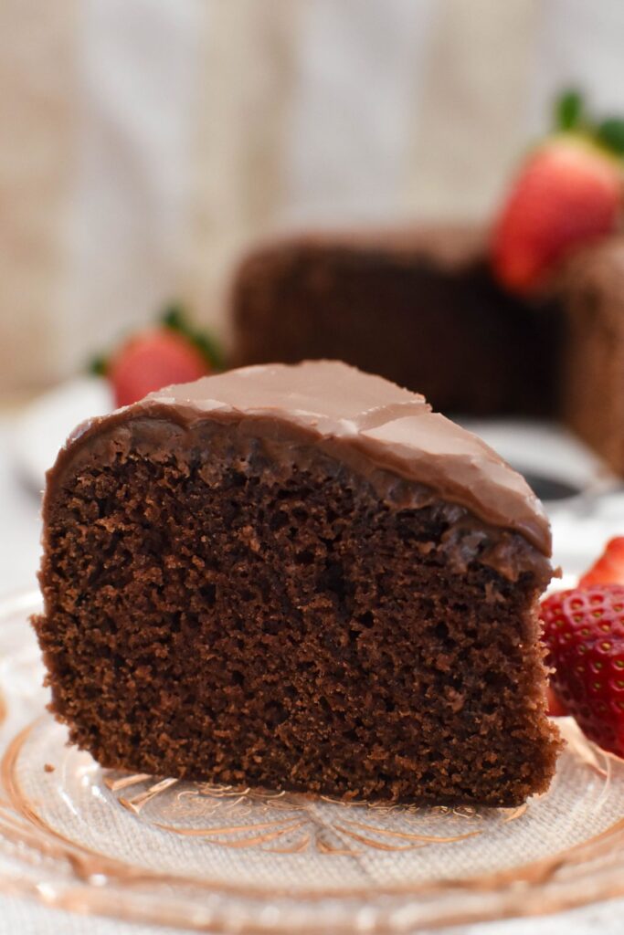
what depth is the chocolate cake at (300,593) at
Around 29.1 centimeters.
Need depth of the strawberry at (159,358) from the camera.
Around 49.5 centimeters.
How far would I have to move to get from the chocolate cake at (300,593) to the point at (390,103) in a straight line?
Around 36.0 centimeters.
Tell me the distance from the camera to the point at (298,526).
Around 28.8 centimeters.
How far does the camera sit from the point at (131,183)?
Around 60.8 centimeters.
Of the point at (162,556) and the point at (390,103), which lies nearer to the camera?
The point at (162,556).
